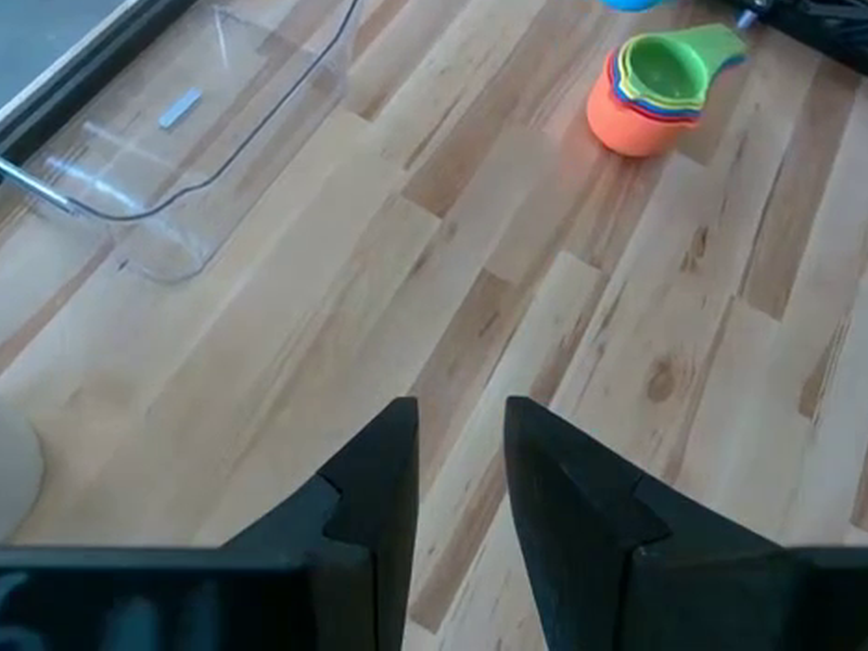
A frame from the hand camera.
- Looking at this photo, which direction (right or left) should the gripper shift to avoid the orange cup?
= left
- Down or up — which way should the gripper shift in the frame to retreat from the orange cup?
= down
